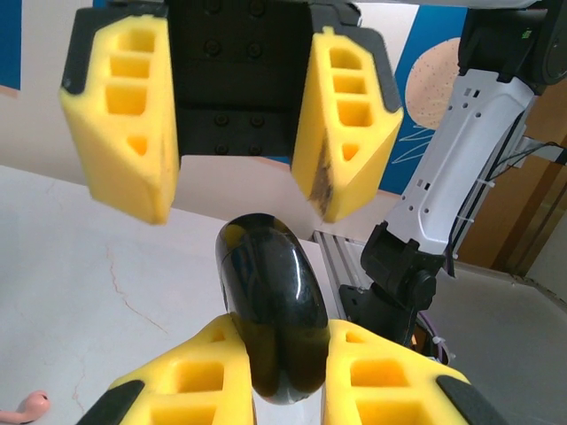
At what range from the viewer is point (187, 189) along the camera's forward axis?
2.313ft

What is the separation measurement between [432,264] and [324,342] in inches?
14.23

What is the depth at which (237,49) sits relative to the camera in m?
0.137

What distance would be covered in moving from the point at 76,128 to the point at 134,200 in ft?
0.077

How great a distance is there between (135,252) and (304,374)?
0.467 m

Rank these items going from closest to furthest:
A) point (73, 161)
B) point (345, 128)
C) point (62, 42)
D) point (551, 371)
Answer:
1. point (345, 128)
2. point (551, 371)
3. point (62, 42)
4. point (73, 161)

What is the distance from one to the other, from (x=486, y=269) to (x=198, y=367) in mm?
937

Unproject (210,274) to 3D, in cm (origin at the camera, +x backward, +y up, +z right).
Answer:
(-49.3, -8.8, -10.4)

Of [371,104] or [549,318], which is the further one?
[549,318]

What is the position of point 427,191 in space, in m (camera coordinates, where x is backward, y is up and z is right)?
(-0.376, 0.022, 0.155)

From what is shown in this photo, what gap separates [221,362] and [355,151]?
0.208 ft

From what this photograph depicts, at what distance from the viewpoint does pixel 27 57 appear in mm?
610

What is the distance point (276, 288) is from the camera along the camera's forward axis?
7.2 centimetres

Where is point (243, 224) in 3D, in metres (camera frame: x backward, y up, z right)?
(-0.089, -0.003, -0.010)

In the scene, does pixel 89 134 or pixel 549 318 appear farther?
pixel 549 318

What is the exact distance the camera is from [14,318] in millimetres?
331

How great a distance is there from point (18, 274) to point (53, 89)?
0.402m

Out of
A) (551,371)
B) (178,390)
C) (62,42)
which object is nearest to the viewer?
(178,390)

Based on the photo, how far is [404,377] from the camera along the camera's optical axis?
6.5 cm

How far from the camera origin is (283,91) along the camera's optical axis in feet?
0.496

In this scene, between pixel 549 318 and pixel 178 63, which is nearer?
pixel 178 63

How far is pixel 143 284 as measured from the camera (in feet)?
1.409

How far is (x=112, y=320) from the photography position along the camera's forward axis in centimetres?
36.3
